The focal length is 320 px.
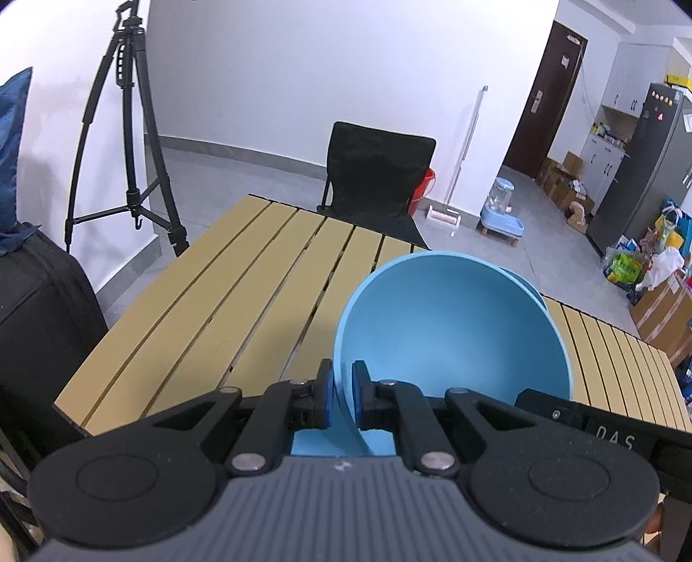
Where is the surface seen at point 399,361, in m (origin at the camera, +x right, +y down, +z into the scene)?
(0.036, 0.046, 0.205)

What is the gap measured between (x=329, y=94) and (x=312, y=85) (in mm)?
106

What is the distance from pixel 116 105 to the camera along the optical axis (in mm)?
606

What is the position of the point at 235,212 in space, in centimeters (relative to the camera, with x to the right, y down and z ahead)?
(-19.8, -14.2, 55.2)

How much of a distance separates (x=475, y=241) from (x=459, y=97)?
0.80m

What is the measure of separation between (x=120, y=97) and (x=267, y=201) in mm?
579

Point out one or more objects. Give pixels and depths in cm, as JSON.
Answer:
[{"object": "black tripod", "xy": [126, 143], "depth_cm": 48.8}, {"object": "large blue bowl", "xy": [454, 328], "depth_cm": 20.7}, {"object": "slatted tan table", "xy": [225, 302], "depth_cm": 39.7}, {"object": "black folding chair", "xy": [376, 172], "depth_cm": 95.6}]

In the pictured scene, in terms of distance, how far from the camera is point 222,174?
67.19 inches

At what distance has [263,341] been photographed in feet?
1.20

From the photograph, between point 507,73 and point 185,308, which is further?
point 507,73

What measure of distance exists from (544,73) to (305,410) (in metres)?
4.16

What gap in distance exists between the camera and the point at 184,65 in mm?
1478

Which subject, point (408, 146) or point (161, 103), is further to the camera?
point (161, 103)

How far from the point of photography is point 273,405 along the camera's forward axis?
8.4cm

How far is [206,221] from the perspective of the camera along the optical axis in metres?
1.36

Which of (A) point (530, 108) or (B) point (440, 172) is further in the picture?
(A) point (530, 108)

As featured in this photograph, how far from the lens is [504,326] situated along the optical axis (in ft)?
0.64

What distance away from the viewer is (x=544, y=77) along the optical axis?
2.54 meters
